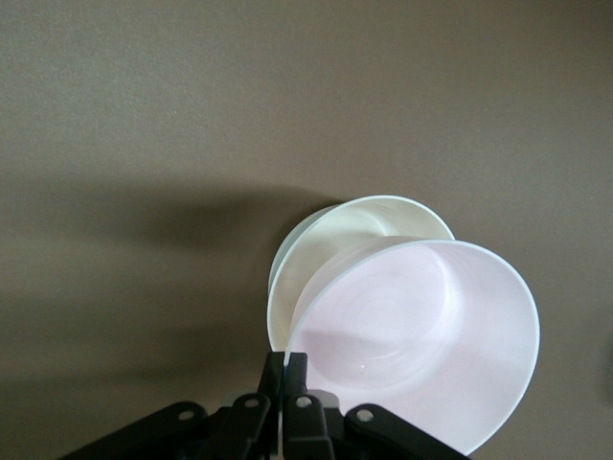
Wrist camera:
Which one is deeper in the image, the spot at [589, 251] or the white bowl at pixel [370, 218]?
I'd go with the spot at [589, 251].
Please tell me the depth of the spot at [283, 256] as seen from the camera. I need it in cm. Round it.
Estimated at 22cm.
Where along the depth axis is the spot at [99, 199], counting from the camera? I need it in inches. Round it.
7in or so.
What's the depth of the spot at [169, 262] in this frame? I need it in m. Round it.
Around 0.21m.
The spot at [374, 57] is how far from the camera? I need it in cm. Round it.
22cm or so.
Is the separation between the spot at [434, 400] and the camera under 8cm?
No
